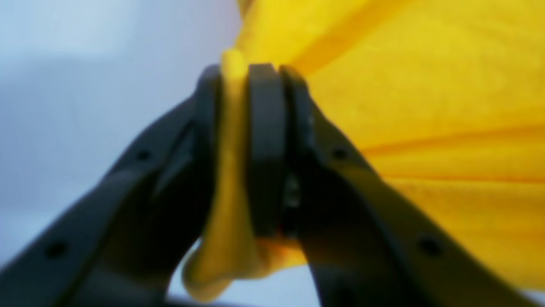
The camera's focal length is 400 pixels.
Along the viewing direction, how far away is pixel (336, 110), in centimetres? Close to 16.9 centimetres.
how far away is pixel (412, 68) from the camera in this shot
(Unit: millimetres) 162 millimetres.
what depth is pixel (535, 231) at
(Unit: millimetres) It's 176 millimetres away.
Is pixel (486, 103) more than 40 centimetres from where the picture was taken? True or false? false
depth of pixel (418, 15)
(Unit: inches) 6.3 inches or so.
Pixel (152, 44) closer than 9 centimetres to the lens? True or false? false
